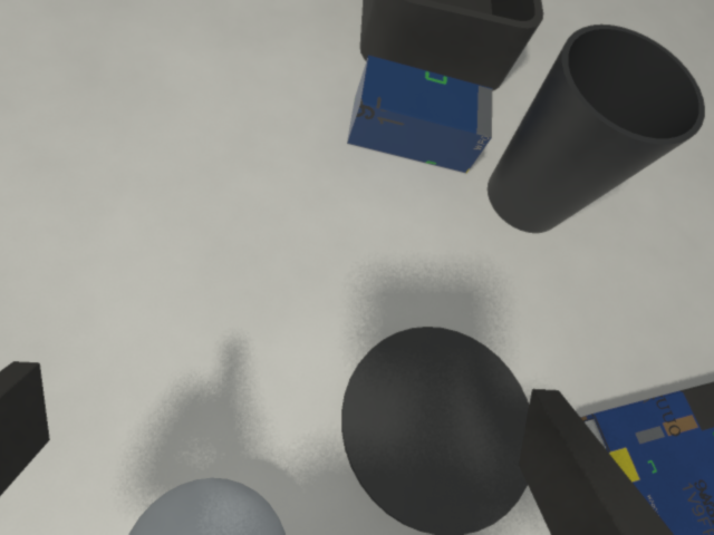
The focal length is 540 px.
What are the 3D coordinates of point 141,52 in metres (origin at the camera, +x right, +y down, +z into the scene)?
(-0.125, -0.124, 0.308)

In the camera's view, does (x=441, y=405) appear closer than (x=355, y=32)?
Yes

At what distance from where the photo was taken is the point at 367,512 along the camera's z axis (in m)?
0.231

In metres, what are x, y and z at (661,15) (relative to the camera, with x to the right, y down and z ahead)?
(0.244, -0.203, 0.443)

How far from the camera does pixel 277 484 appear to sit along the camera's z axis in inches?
8.95

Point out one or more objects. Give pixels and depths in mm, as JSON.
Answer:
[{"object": "coaster", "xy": [436, 430], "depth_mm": 249}, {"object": "box", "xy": [421, 115], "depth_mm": 289}, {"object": "cup", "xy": [582, 143], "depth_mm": 241}]

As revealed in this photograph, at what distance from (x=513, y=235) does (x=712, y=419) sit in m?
0.130

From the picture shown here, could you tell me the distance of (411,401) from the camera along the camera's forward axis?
252mm

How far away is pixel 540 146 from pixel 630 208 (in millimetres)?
118

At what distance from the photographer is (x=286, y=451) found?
9.20 inches

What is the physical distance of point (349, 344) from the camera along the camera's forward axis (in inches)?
10.30

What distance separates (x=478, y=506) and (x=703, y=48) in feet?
1.330

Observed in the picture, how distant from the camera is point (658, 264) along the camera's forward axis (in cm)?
32.9

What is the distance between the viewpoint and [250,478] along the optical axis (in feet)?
0.741

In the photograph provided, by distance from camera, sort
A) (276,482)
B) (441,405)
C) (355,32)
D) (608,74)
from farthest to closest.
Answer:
(355,32), (608,74), (441,405), (276,482)

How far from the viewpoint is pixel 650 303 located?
0.315m

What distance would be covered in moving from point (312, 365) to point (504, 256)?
0.415 ft

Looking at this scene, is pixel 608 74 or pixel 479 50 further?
pixel 479 50
